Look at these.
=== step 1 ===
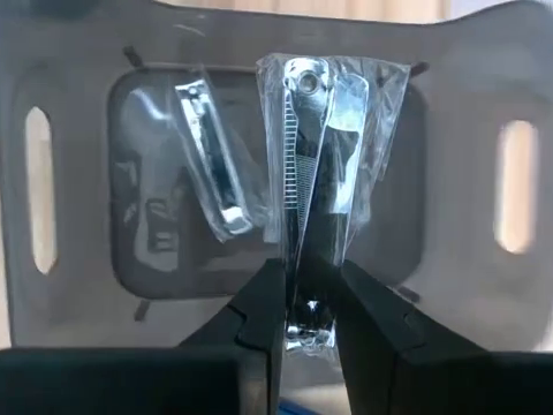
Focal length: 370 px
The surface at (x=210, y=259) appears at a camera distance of 0.202 m.
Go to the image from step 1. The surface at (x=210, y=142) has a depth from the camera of 0.193 m.
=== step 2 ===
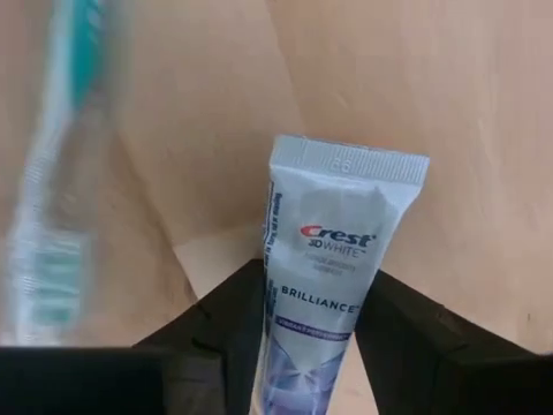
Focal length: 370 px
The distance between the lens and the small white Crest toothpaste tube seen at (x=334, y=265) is 0.087 m.
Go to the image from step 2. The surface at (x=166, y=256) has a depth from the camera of 0.109 m.
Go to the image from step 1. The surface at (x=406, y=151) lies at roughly 0.214 m from the camera.
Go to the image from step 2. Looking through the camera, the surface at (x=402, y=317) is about 0.071 m away.
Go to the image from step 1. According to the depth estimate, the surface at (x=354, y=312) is 0.080 m from the camera.
